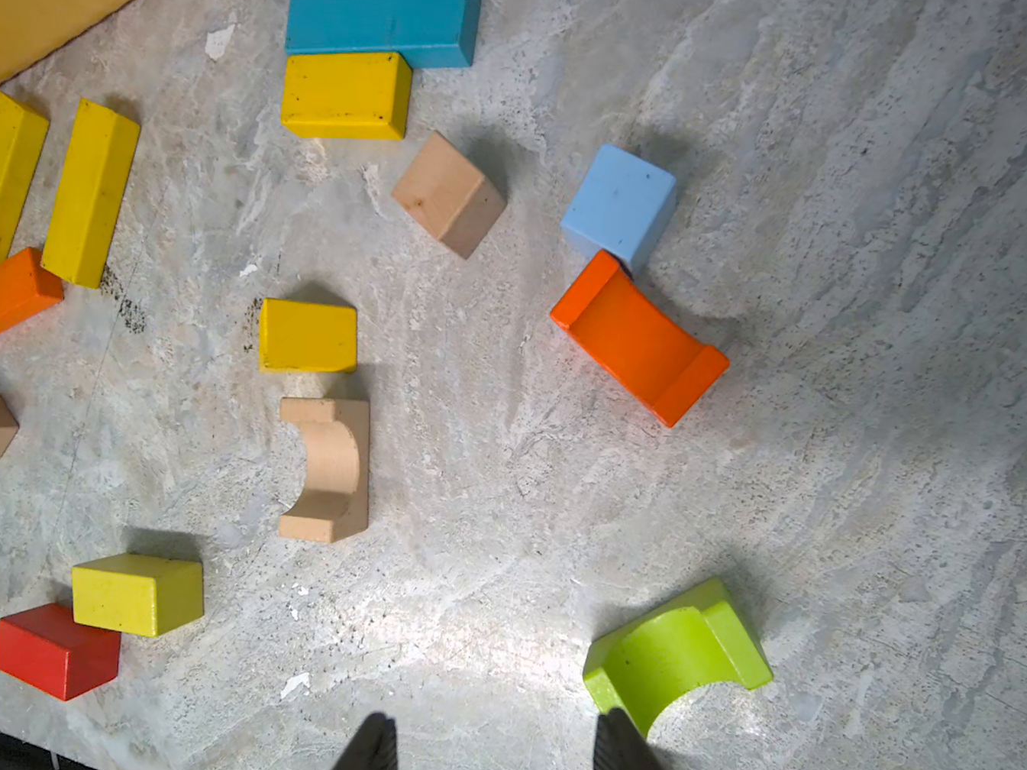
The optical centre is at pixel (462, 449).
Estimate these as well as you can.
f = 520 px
[request] Roughly where is the long yellow bar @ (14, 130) relative to the camera, in meters? Use x right, y down, z forward for the axes and give x, y, z.
[reply] (-0.268, -0.169, 0.296)
